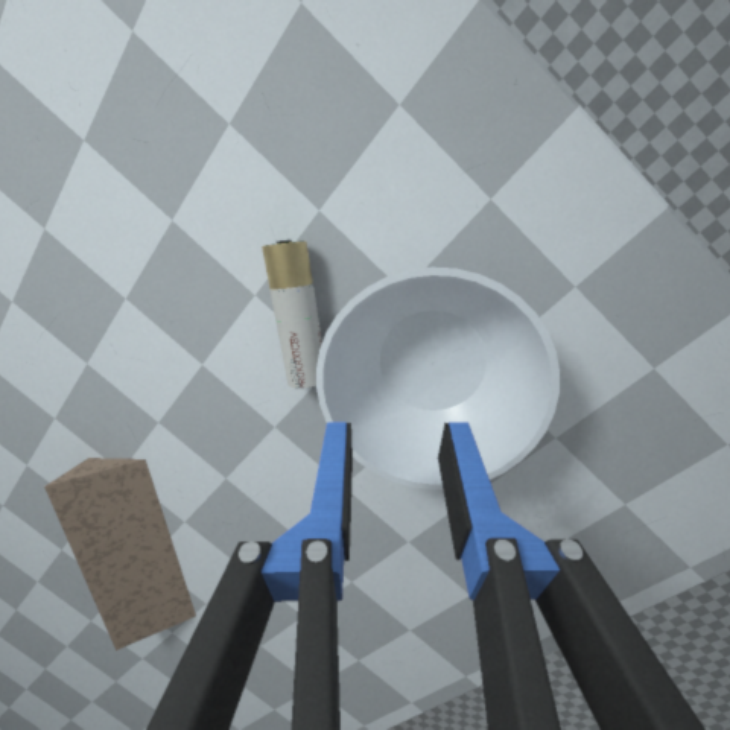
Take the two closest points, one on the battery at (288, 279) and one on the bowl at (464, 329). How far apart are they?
About 1.2 centimeters
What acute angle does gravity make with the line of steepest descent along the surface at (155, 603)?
About 55°
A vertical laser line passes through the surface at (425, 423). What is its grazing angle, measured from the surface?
About 49°
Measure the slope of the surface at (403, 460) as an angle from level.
About 72°
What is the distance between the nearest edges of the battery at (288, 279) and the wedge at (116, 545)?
About 13.0 centimeters
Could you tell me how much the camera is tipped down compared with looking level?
About 68°
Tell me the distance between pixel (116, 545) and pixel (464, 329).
About 27.2 centimeters
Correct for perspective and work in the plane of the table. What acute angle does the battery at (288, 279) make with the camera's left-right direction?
About 84°
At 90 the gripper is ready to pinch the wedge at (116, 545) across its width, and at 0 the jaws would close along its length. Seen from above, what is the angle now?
About 85°
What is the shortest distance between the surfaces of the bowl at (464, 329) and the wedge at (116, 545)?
About 15.6 centimeters
